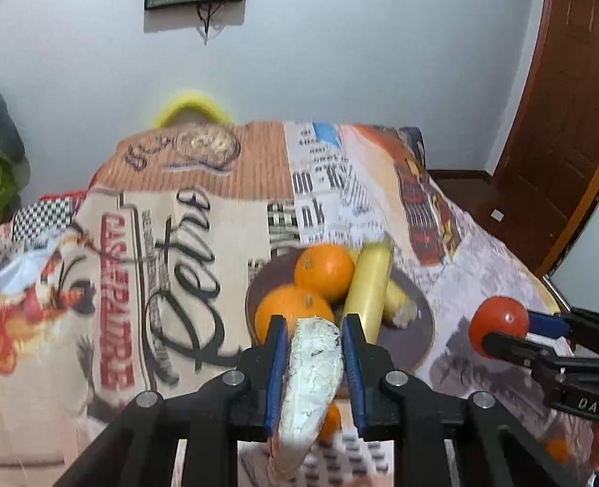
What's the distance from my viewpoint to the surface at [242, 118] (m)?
1.215
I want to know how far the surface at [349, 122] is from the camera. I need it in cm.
138.5
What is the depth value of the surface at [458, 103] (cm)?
145.4
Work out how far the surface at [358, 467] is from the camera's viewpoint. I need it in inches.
6.9
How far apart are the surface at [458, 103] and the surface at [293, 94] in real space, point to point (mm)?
1062
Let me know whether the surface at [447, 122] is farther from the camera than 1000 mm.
yes
